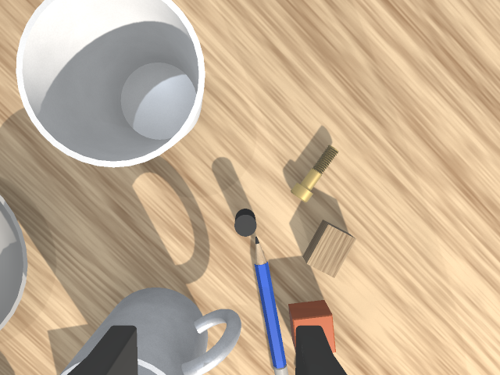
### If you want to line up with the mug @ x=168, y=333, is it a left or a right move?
left

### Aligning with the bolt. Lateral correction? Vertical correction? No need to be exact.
right by 6 cm; up by 4 cm

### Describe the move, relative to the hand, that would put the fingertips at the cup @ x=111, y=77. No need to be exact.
left by 9 cm; up by 11 cm; forward by 17 cm

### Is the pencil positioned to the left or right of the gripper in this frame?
right

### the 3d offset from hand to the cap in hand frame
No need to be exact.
right by 1 cm; up by 1 cm; forward by 17 cm

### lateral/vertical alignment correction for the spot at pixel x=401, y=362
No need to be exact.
right by 13 cm; down by 11 cm

